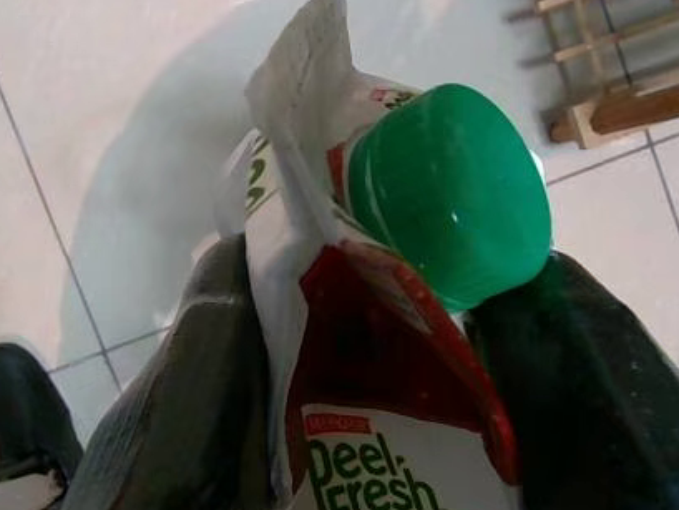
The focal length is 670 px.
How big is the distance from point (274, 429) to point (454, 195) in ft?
0.110

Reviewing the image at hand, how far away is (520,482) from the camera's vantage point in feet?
0.287

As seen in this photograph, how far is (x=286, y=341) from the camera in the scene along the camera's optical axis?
7.3cm

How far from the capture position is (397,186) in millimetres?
75

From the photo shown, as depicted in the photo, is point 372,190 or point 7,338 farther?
point 7,338

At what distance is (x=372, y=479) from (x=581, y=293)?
3.9 cm

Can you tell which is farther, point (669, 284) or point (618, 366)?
point (669, 284)

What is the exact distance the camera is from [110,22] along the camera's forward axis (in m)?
0.618

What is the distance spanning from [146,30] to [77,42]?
0.066m

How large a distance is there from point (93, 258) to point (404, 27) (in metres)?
0.375

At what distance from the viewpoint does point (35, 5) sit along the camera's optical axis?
0.614 meters

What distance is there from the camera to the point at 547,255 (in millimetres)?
78

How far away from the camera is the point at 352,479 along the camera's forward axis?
0.092 metres

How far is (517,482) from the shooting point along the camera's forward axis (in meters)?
0.088

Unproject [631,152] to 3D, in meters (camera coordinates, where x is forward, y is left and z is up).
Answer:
(0.672, -0.296, 0.104)

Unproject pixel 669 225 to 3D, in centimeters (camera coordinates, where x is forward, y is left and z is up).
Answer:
(68.2, -33.7, 3.1)

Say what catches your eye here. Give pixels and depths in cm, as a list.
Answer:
- green cap (454, 190): 7.2 cm

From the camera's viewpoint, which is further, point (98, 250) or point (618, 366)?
point (98, 250)
